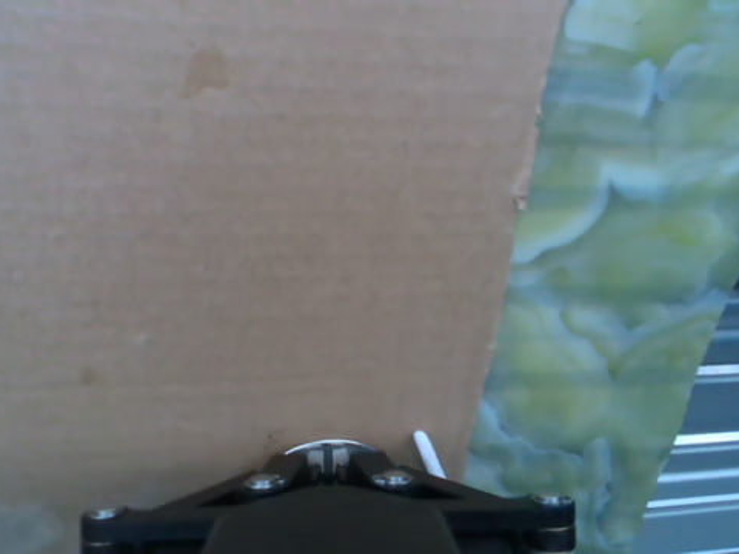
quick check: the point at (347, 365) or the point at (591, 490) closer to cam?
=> The point at (347, 365)
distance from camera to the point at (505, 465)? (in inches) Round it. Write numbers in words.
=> Twelve inches
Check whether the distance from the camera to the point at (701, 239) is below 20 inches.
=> Yes
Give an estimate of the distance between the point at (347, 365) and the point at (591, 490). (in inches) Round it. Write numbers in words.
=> Six inches
